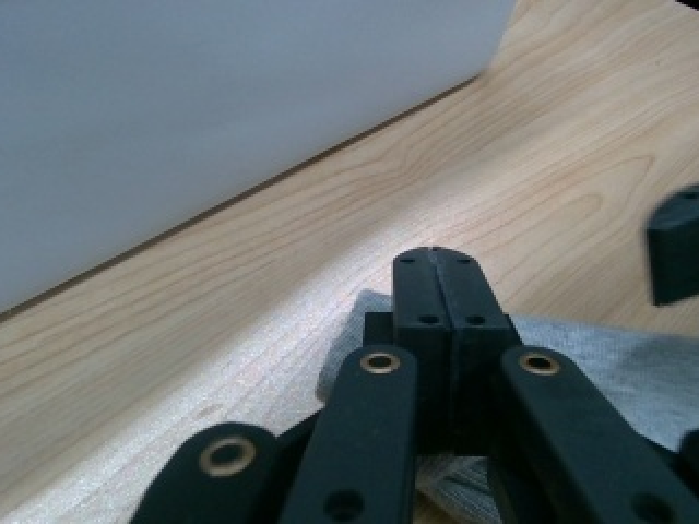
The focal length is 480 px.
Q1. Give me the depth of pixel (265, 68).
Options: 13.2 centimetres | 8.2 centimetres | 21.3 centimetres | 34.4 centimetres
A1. 13.2 centimetres

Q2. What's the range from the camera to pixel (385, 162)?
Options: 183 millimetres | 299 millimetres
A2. 183 millimetres

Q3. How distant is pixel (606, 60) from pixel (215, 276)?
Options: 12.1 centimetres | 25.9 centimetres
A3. 25.9 centimetres

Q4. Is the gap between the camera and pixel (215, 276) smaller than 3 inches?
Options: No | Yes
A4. No

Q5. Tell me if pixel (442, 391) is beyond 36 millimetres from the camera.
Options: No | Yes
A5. Yes

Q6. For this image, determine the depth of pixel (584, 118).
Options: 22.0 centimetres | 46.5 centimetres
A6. 22.0 centimetres

